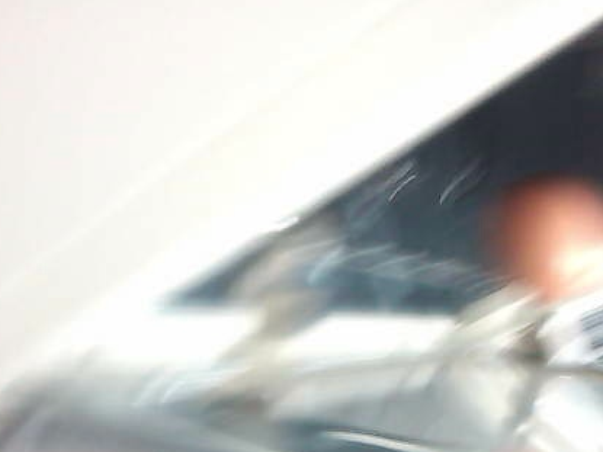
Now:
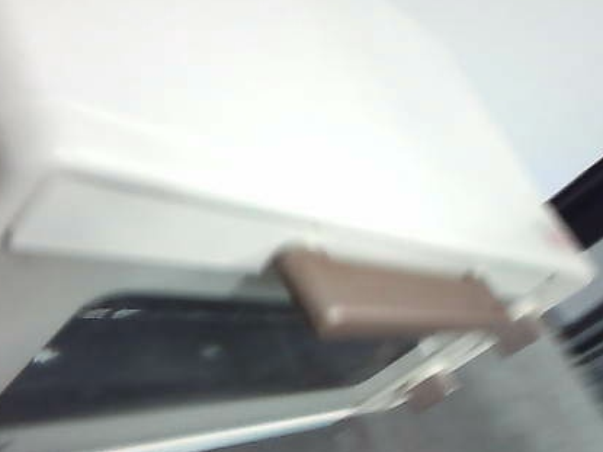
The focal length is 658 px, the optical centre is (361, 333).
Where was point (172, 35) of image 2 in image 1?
out of view
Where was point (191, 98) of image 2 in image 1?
out of view
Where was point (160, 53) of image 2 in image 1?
out of view
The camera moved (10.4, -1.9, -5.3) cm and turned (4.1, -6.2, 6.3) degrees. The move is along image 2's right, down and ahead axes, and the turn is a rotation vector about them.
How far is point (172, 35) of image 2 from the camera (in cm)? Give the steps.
In image 1: out of view, so can't triangulate
Depth ≈ 17.7 cm
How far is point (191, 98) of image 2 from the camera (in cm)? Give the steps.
In image 1: out of view, so can't triangulate
Depth ≈ 16.7 cm
